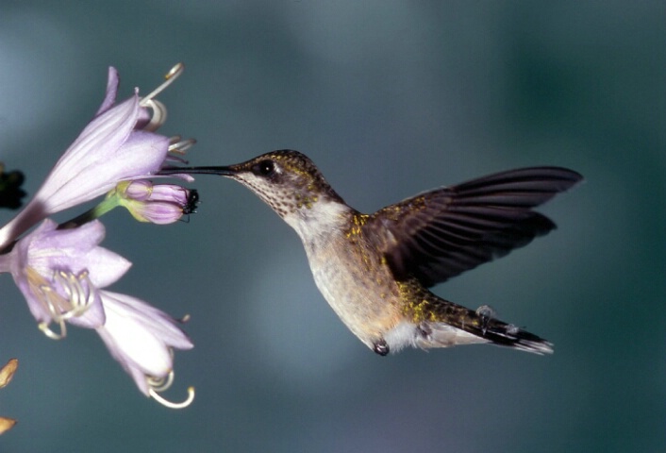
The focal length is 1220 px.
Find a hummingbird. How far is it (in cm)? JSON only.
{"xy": [407, 246], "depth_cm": 27.0}
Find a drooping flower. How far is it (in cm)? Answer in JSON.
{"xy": [142, 343], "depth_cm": 22.2}
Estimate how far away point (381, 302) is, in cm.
26.9
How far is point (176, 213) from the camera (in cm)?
23.0
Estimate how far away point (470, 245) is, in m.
0.269
